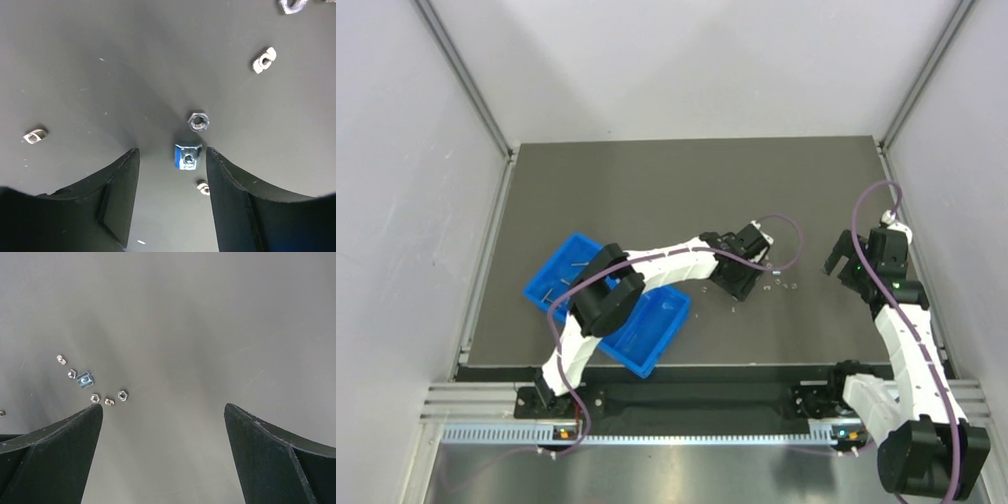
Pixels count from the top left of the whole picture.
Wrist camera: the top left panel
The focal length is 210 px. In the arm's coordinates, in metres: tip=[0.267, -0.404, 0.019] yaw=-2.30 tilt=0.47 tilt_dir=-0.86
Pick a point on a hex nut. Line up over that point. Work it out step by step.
Hex nut: pixel (198, 122)
Going straight down, the gripper lands at: (171, 150)
Offset right in the picture ≈ 0.018 m
Offset up in the picture ≈ 0.023 m
Picture right, in the arm's axes = (cos(yaw), sin(yaw)) = (cos(-2.30), sin(-2.30)) = (-0.666, -0.746)
Picture up, in the arm's axes = (-sin(yaw), cos(yaw)) = (0.746, -0.666)
Move = offset right × picture right + offset up × picture up = 0.018 × (-0.666, -0.746) + 0.023 × (0.746, -0.666) = (0.005, -0.029) m
Goal = tip + move = (0.267, -0.404) + (0.005, -0.029) = (0.272, -0.433) m
Distance to move = √(0.005² + (-0.029)²) = 0.029 m
Lined up already (within 0.02 m)? 0.029 ≥ 0.02, so no
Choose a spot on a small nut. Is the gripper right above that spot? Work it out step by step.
Small nut: pixel (202, 187)
Going straight down, the gripper lands at: (171, 150)
Offset right in the picture ≈ 0.024 m
Offset up in the picture ≈ -0.035 m
Picture right, in the arm's axes = (cos(yaw), sin(yaw)) = (cos(-2.30), sin(-2.30)) = (-0.666, -0.746)
Picture up, in the arm's axes = (-sin(yaw), cos(yaw)) = (0.746, -0.666)
Move = offset right × picture right + offset up × picture up = 0.024 × (-0.666, -0.746) + (-0.035) × (0.746, -0.666) = (-0.042, 0.005) m
Goal = tip + move = (0.267, -0.404) + (-0.042, 0.005) = (0.225, -0.399) m
Distance to move = √((-0.042)² + 0.005²) = 0.042 m
Lined up (within 0.02 m)? 0.042 ≥ 0.02, so no
